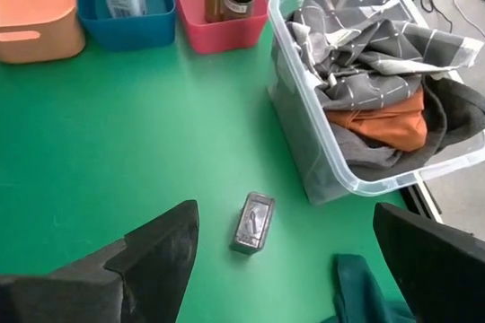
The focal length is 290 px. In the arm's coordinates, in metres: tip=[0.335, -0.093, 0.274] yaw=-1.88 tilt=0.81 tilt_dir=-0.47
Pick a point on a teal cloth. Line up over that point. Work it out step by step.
Teal cloth: pixel (362, 306)
Spot straight below the gripper: (232, 272)
Error right in the image ≈ 0.155 m
Error up in the image ≈ -0.038 m
Image right, in the arm's axes = (cos(yaw), sin(yaw)) = (cos(-1.88), sin(-1.88)) = (-0.304, -0.953)
Image up, in the arm's axes = (-sin(yaw), cos(yaw)) = (0.953, -0.304)
Move = error right · image right + error up · image up = 0.155 · (-0.304, -0.953) + (-0.038) · (0.953, -0.304) = (-0.083, -0.136) m
Target = tip + move = (0.335, -0.093) + (-0.083, -0.136) = (0.252, -0.229) m
Length of the move = √((-0.083)² + (-0.136)²) = 0.159 m
Lined up before the move (within 0.02 m)? 0.159 ≥ 0.02, so no
